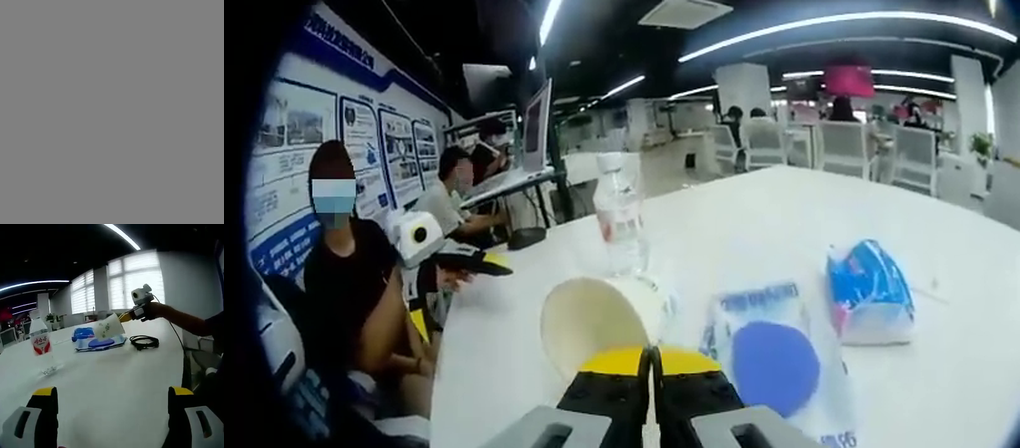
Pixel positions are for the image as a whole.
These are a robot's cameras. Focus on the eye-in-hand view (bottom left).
Input: Looking at this photo, what's the depth of the white table near (121, 378)?
Output: 21 centimeters
Input: What distance is there between the tilted paper cup near (107, 327) and the white table near (121, 378)?
Output: 14 centimeters
Input: Which of the two, the surface at (181, 292) or the tilted paper cup near (107, 327), is further from the camera?
Output: the surface at (181, 292)
